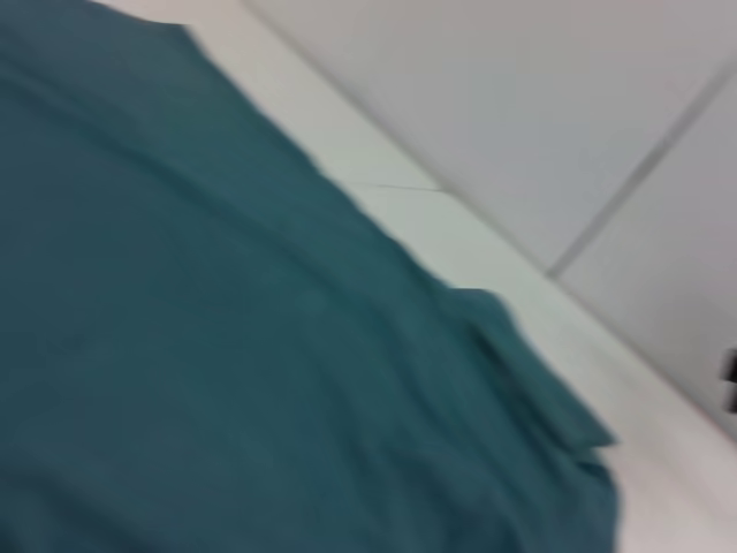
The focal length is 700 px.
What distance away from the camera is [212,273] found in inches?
16.97

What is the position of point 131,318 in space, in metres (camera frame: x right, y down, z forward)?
(-0.116, 0.019, 0.358)

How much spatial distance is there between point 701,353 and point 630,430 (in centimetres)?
26.3

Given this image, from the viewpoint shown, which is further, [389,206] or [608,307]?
[608,307]

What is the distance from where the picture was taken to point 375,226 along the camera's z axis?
0.636 meters

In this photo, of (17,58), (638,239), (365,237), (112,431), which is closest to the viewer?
(112,431)

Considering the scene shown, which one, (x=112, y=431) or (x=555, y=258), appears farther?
(x=555, y=258)

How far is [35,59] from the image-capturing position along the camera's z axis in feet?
1.684

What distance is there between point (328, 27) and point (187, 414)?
87.4cm

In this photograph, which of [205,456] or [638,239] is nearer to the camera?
[205,456]

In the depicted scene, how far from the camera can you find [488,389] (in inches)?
20.45

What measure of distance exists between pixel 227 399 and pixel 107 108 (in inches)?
10.86

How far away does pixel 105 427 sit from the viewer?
295 millimetres

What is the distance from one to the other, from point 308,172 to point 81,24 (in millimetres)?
229

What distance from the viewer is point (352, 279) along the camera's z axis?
531 millimetres

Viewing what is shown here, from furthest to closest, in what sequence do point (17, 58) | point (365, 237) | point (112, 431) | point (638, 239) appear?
1. point (638, 239)
2. point (365, 237)
3. point (17, 58)
4. point (112, 431)

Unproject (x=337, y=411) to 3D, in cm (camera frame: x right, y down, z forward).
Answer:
(-1.3, 7.5, 39.7)

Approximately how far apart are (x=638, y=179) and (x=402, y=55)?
377mm

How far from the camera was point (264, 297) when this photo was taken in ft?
1.453

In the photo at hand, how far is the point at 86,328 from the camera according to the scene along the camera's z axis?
1.095ft

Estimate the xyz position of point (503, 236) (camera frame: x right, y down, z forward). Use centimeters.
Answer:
(17.4, -5.3, 85.5)

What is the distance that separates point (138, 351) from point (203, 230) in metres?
0.139

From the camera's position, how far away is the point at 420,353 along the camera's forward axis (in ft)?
1.650
